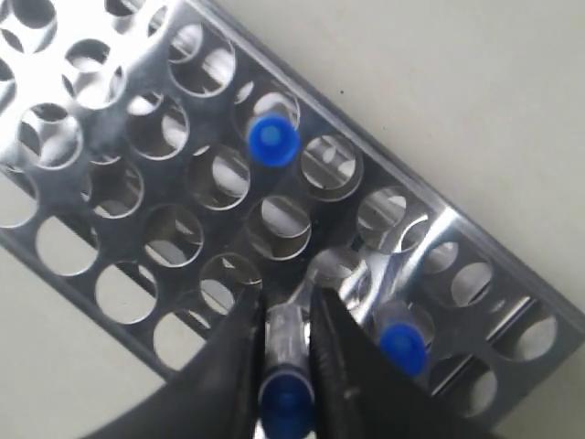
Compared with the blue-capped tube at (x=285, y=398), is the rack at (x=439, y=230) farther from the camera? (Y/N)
Y.

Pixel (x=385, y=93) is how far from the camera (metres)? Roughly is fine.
0.22 m.

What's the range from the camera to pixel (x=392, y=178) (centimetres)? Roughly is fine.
14 cm.

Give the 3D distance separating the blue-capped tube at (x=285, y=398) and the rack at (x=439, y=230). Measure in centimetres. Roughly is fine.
8 cm.

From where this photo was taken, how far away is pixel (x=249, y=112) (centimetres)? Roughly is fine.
14 cm.

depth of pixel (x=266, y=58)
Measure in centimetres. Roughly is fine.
14 cm.

